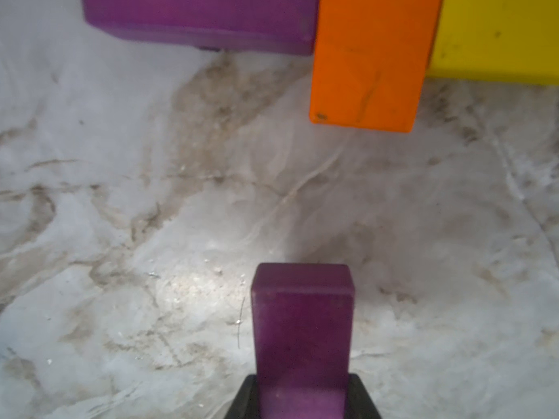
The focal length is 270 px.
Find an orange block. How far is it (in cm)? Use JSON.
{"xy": [377, 29], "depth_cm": 6.6}
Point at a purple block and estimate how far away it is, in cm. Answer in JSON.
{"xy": [301, 295], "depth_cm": 7.3}
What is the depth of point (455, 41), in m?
0.067
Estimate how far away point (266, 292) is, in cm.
7.4
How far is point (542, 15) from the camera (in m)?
0.064
